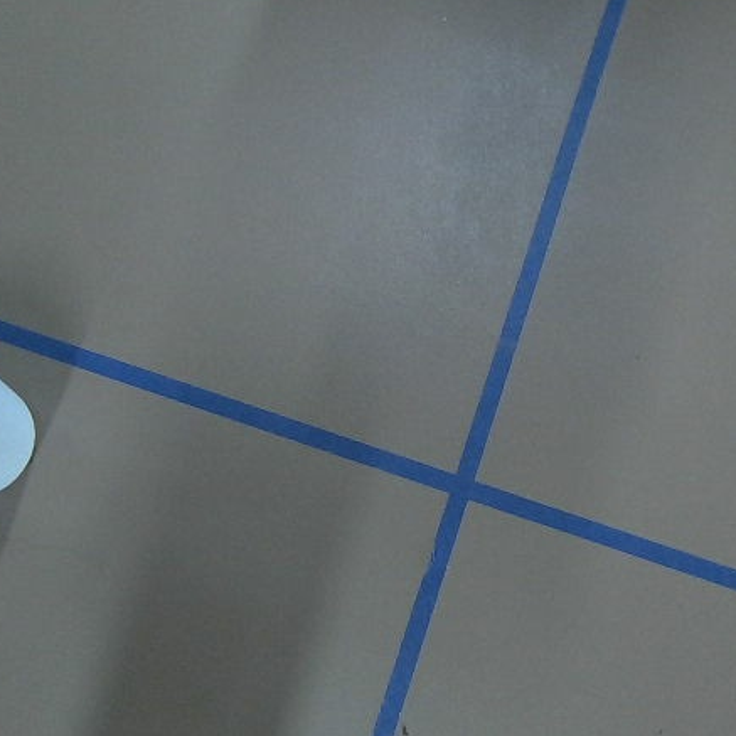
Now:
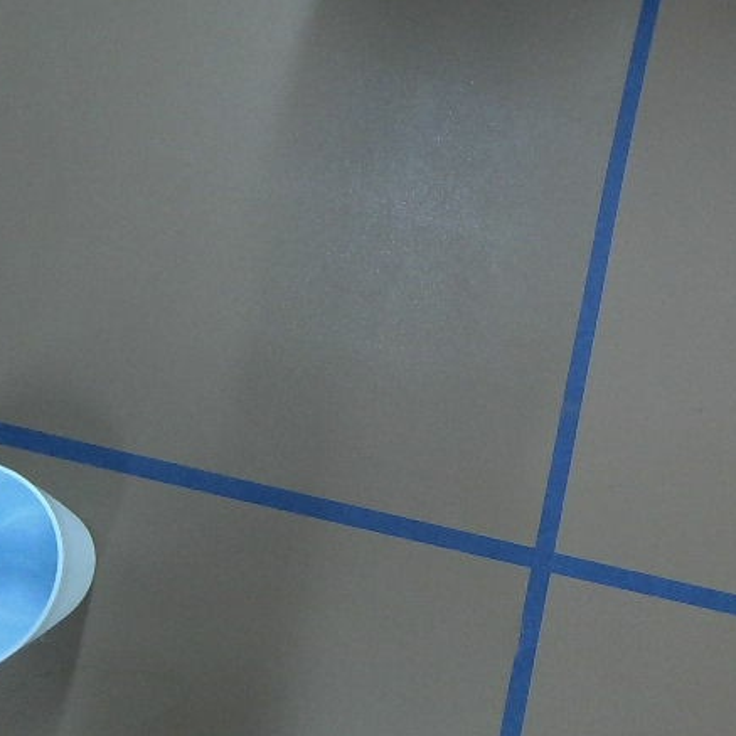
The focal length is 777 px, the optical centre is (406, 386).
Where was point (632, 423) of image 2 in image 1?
[567, 364]
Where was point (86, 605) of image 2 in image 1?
[23, 482]
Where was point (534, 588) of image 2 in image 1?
[451, 513]
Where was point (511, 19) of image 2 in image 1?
out of view
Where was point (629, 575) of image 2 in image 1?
[545, 509]
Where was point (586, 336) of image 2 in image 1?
[531, 275]
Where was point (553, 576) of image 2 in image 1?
[470, 503]
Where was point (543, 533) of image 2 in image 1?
[465, 461]
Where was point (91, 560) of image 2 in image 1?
[28, 439]
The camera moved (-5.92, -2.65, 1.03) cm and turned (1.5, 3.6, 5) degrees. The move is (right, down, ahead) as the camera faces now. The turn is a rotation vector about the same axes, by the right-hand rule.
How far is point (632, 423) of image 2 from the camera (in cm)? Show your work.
Same point in image 1: (567, 364)
Lens distortion: small
Corrected for the turn = (567, 364) rotated by (-1.5, -3.6, -5) degrees = (515, 373)
Disparity in x = 515 − 632 = -117 px
Pixels from centre = 515 − 406 = 109 px
Depth = (focal length × move right − pixels from centre × move ahead) / disparity = (777 × (-5.92) − 109 × 1.03) / (-117) = (-4599.84 − 112.27) / (-117) = -4712.11 / (-117) = 40.3 cm
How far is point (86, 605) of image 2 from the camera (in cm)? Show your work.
Same point in image 1: (23, 482)
Lens distortion: small
Corrected for the turn = (23, 482) rotated by (-1.5, -3.6, -5) degrees = (-30, 543)
Disparity in x = -30 − 86 = -116 px
Pixels from centre = -30 − 406 = -436 px
Depth = (focal length × move right − pixels from centre × move ahead) / disparity = (777 × (-5.92) − (-436) × 1.03) / (-116) = (-4599.84 − (-449.08)) / (-116) = -4150.76 / (-116) = 35.8 cm
